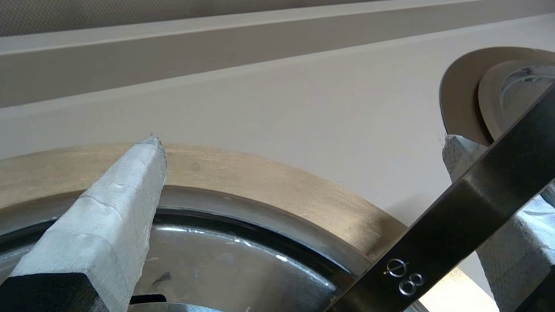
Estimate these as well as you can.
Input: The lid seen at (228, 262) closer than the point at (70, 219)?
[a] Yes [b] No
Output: b
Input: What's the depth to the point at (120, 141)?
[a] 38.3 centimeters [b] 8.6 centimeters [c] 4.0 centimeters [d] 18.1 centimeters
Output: d
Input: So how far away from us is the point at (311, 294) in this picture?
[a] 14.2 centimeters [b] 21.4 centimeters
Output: a
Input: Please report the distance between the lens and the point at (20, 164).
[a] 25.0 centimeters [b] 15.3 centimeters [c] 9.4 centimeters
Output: b
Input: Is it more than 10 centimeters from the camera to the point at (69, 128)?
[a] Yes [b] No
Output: a
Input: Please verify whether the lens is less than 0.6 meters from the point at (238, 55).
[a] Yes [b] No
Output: a
